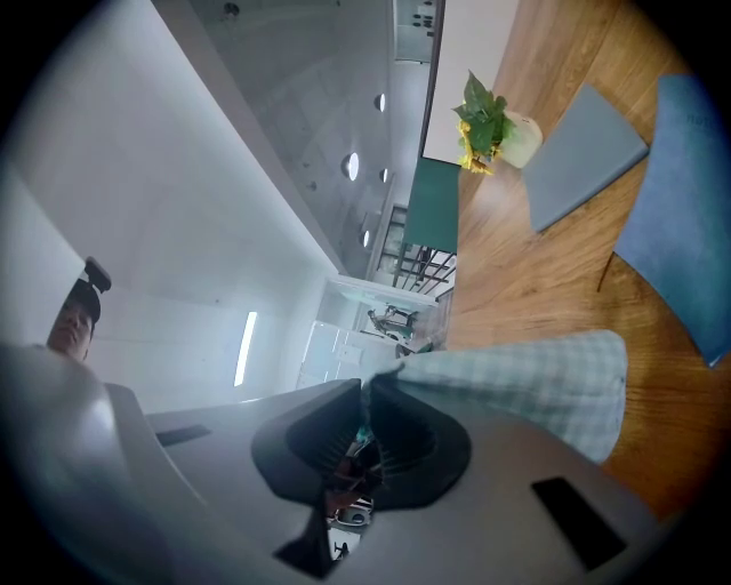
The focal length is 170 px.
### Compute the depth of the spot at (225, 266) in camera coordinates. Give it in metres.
2.25

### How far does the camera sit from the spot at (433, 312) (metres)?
3.21

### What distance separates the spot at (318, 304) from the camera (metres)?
3.34

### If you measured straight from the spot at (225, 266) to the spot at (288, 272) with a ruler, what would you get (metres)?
1.28

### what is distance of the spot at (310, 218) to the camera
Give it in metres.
2.03

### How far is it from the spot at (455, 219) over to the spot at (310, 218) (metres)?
1.72

